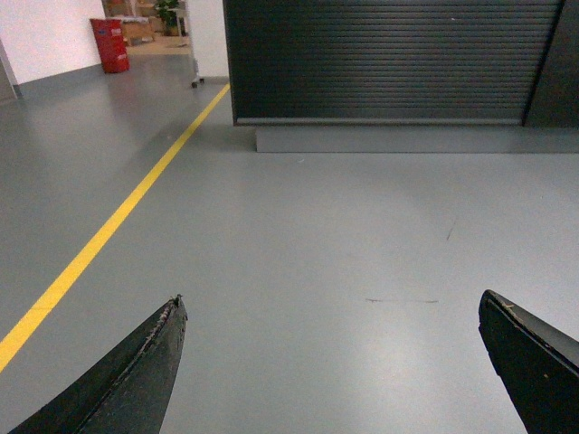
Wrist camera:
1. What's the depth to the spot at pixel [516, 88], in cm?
156.3 centimetres.
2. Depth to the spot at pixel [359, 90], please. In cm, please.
156.8 centimetres.
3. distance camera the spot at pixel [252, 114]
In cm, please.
162.1 centimetres.
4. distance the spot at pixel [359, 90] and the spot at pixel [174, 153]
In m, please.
0.922 metres.
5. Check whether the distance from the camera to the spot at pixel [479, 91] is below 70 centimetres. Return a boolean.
False
